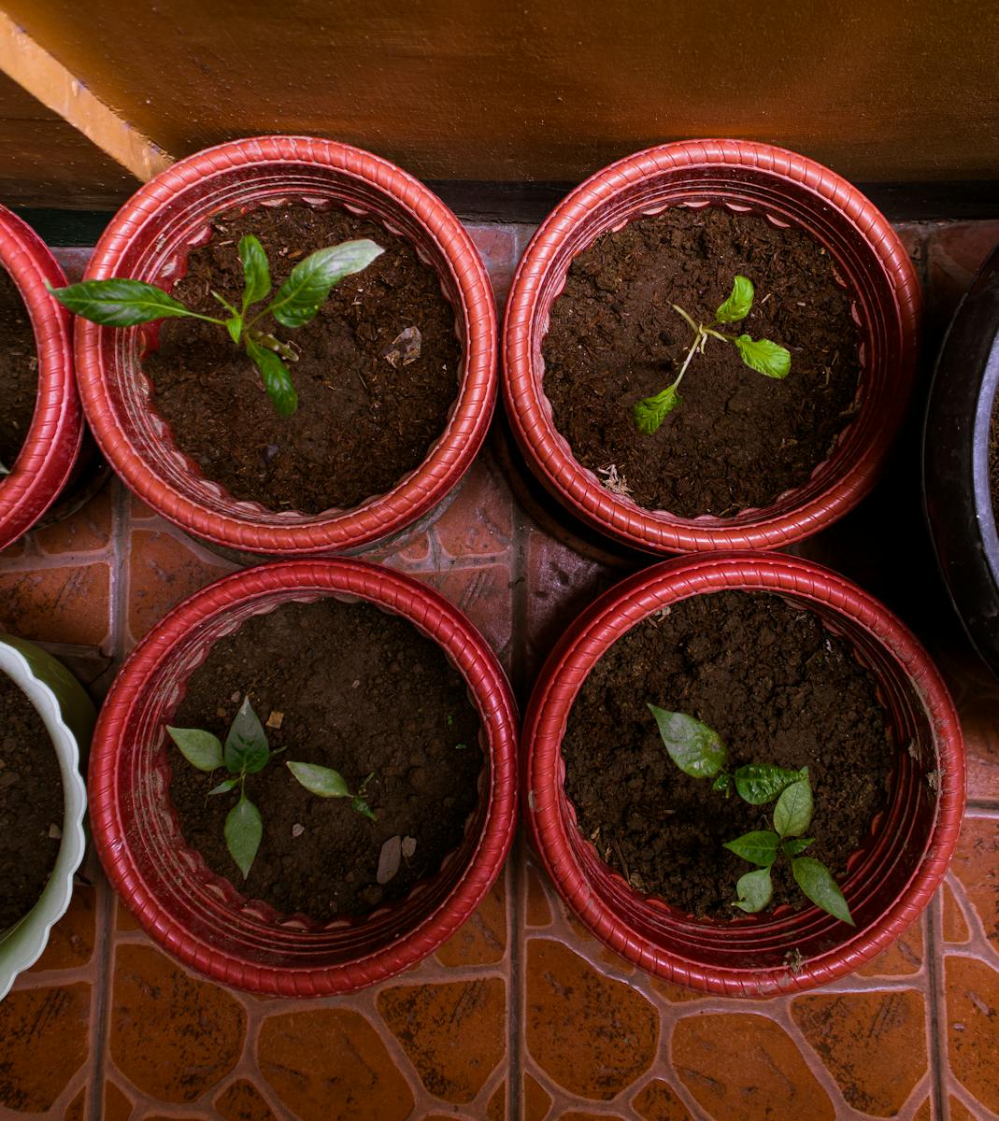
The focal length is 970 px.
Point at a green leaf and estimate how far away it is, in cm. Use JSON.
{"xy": [119, 302], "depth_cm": 57.3}
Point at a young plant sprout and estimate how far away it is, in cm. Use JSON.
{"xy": [240, 319], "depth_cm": 57.9}
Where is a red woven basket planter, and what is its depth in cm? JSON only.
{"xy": [870, 871], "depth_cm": 67.2}
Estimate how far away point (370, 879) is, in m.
0.67
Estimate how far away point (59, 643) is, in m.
0.78
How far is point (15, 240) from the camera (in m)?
0.63
